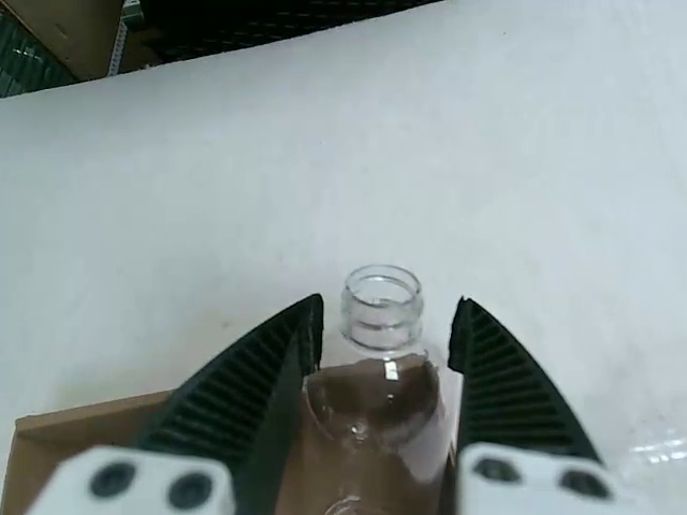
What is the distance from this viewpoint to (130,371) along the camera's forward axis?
0.780 ft

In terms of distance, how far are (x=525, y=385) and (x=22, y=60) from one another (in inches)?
41.24

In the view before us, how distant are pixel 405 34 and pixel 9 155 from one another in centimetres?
27.4

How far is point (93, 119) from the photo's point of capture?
1.057 feet

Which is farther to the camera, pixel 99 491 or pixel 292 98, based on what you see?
pixel 292 98

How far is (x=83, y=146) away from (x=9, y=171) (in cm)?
5.5

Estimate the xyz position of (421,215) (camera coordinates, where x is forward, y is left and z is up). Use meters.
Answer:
(0.240, -0.033, 0.021)

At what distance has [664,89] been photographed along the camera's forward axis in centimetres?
24.0

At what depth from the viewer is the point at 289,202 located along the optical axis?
0.261 metres

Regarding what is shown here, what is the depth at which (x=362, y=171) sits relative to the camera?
10.17 inches

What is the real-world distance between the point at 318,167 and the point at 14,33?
888mm

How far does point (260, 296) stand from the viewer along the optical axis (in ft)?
0.788

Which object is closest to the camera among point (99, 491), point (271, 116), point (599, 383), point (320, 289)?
point (99, 491)

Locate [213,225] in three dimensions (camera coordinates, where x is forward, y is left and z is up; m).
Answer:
(0.265, 0.077, 0.018)

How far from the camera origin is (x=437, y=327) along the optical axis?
0.214 m

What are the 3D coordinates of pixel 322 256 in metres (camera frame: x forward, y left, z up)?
(0.242, 0.016, 0.001)

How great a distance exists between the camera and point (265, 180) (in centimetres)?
27.0

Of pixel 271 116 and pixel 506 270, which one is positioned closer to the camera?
pixel 506 270

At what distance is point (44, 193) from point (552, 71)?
0.308 meters

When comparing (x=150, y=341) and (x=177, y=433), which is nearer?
(x=177, y=433)

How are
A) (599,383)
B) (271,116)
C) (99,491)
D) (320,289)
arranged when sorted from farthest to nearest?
1. (271,116)
2. (320,289)
3. (599,383)
4. (99,491)

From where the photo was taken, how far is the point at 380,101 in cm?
27.6

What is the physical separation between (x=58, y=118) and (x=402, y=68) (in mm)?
235
